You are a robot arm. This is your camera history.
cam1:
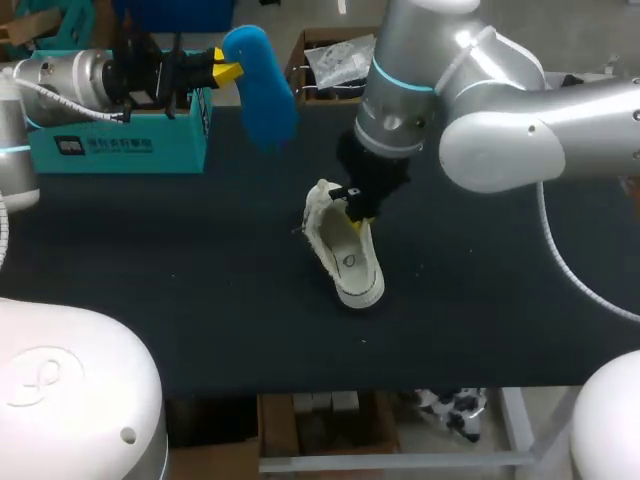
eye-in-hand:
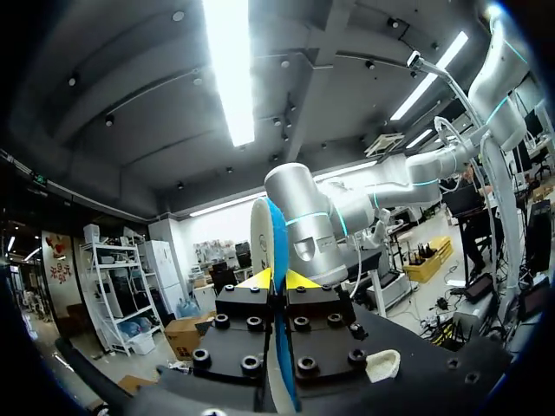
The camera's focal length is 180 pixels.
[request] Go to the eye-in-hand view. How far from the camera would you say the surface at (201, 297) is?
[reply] 3.39 metres
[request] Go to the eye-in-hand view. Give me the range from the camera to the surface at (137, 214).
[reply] 3.39 metres
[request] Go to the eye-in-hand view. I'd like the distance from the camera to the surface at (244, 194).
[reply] 4.79 metres
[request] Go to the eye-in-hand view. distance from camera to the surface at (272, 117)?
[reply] 3.23 metres
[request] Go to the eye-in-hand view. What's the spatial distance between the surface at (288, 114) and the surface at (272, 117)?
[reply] 0.30 metres
